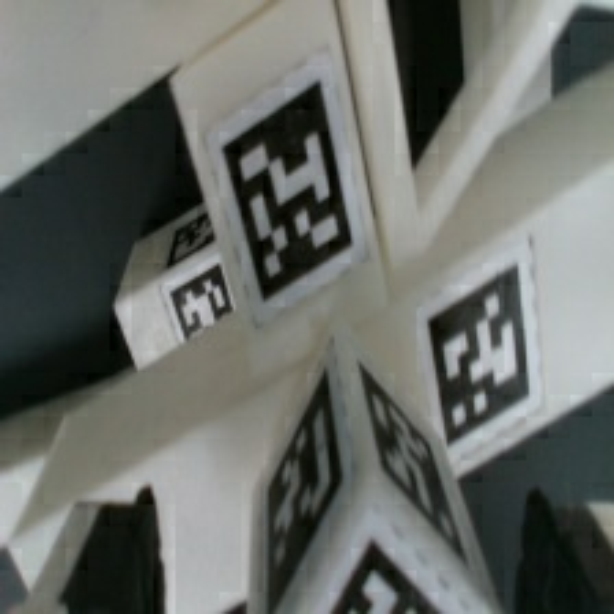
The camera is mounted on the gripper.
The spot at column 585, row 67 lies at roughly 184 mm from the camera.
The range from the camera to the spot at column 486, row 105 is 96 mm.
Comparing the spot at column 119, row 530 and the spot at column 596, row 138, the smaller distance from the camera belongs to the spot at column 119, row 530.
In the real scene, the spot at column 80, row 138 and the spot at column 119, row 530 are separated by 137 mm, point to point.
The range from the camera to the spot at column 37, row 535 is 98 mm.
The spot at column 80, row 138 appears at a camera distance of 178 mm.
The distance from the camera to the spot at column 431, row 78 is 180 mm.
The segment joining the spot at column 585, row 67 and the spot at column 37, row 535 has a length of 216 mm.
